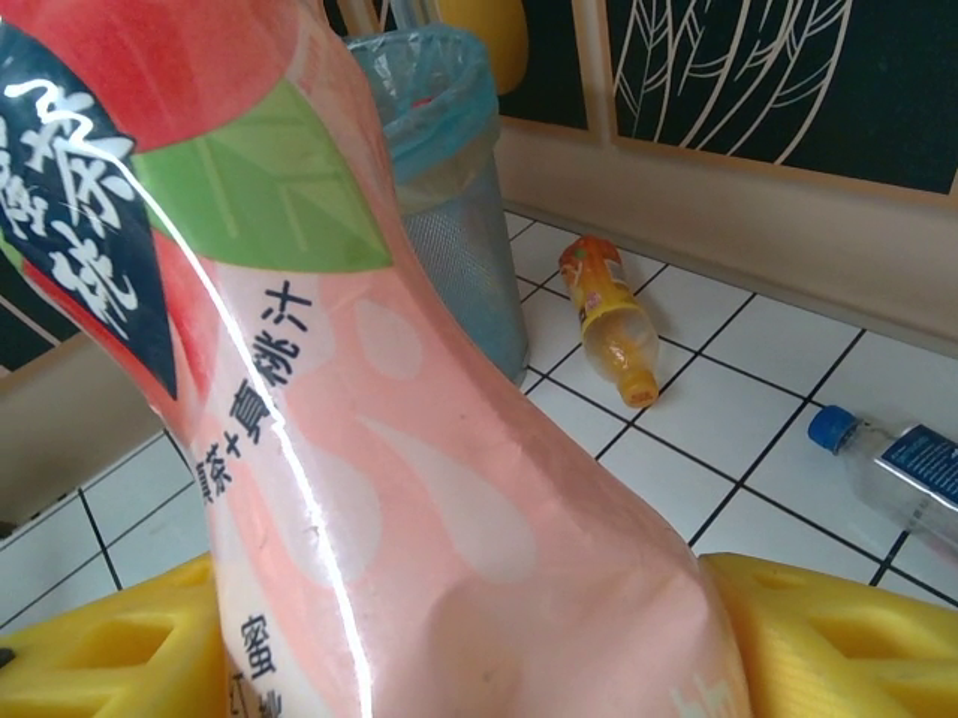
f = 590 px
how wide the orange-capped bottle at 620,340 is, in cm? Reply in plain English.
The physical width of the orange-capped bottle at 620,340 comes out to 5.6 cm.
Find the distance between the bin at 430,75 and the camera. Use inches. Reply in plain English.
The range from the camera to the bin at 430,75 is 19.3 in.
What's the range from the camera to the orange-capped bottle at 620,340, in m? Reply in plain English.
The camera is separated from the orange-capped bottle at 620,340 by 0.512 m.
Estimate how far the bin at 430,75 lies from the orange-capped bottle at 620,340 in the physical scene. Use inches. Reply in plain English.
The straight-line distance between the orange-capped bottle at 620,340 and the bin at 430,75 is 10.8 in.
